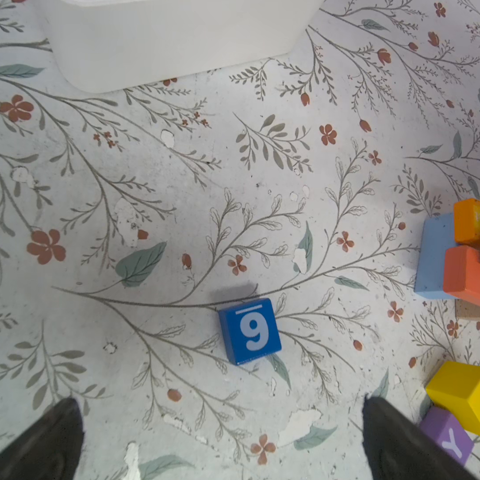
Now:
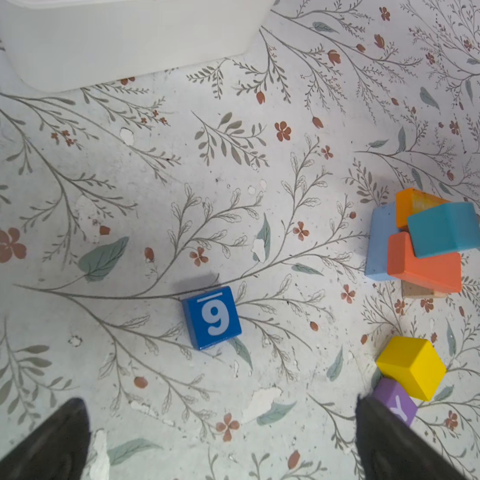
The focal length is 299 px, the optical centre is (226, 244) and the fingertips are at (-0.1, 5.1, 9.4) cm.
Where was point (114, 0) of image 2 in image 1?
out of view
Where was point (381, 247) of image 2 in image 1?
[435, 262]
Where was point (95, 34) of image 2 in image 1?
[141, 32]
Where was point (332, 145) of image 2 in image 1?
[380, 150]
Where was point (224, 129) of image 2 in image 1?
[266, 132]
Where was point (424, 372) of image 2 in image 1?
out of view
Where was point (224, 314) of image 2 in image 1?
[263, 328]
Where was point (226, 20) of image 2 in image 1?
[275, 17]
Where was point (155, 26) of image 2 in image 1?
[202, 24]
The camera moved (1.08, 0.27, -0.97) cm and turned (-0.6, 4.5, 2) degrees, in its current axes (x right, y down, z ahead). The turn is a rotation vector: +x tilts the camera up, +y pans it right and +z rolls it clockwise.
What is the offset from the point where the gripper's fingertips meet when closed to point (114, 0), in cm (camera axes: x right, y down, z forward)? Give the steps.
Match in image 1: out of view, so can't triangulate
Estimated depth ≈ 14.8 cm
Right of the camera ≈ -5.5 cm
Down from the camera ≈ -11.4 cm
Offset = (right, down, depth) − fingertips = (-5.5, -11.4, 14.8) − (-0.1, 5.1, 9.4) = (-5.4, -16.5, 5.4) cm
Is that point where the fingertips would close? no
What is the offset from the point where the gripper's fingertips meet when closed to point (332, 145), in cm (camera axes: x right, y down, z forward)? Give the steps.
Match in image 1: (380, 150)
Lens distortion: small
With the camera's turn undone = (380, 150) rotated by (0.6, -4.5, -2) degrees = (349, 145)
Parallax in x = 349 − 332 = 17 px
Pixels from centre = 349 − 226 = 123 px
Depth = (focal length × move right − pixels from centre × move ahead) / parallax = (299 × 1.08 − 123 × (-0.97)) / 17 = (322.92 − (-119.31)) / 17 = 442.23 / 17 = 26.0 cm
Right of the camera ≈ 9.2 cm
Down from the camera ≈ -8.2 cm
Offset = (right, down, depth) − fingertips = (9.2, -8.2, 26.0) − (-0.1, 5.1, 9.4) = (9.3, -13.3, 16.6) cm
Is that point where the fingertips would close? no
